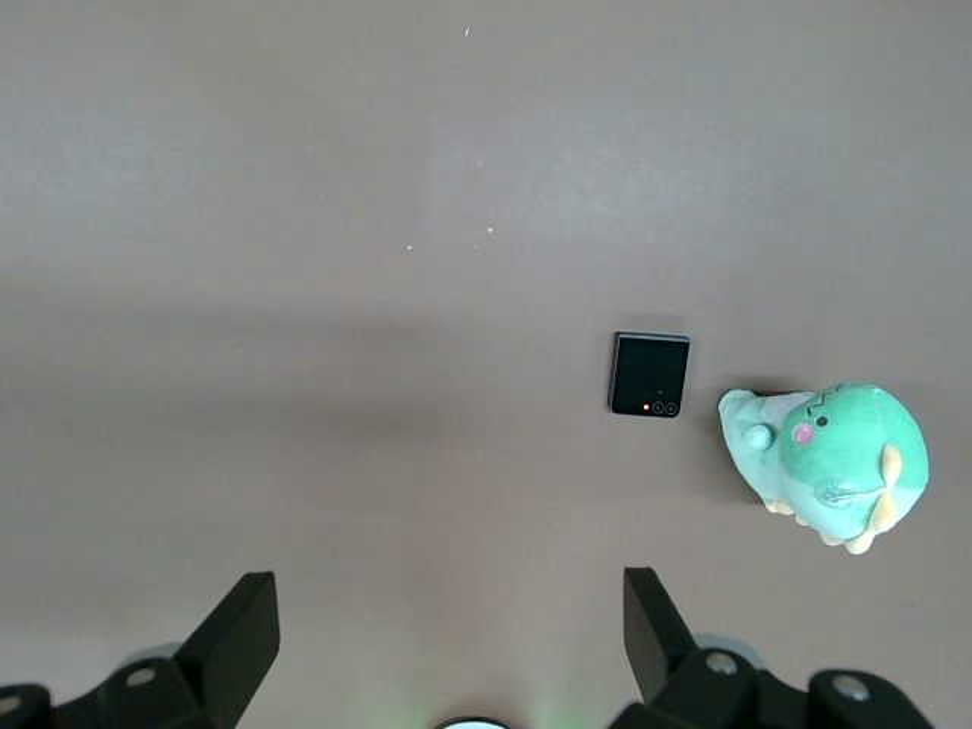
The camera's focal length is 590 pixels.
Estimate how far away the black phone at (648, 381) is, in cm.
61.2
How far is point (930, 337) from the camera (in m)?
0.586
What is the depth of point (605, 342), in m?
0.595
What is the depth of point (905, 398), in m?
0.599
